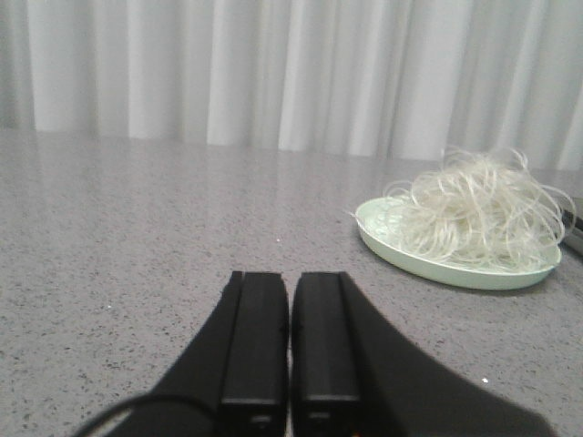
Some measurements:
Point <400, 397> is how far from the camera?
0.065 m

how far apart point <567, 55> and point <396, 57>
0.305 m

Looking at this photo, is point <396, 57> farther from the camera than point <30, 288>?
yes

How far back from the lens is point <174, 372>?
0.075 m

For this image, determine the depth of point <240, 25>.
0.729 m

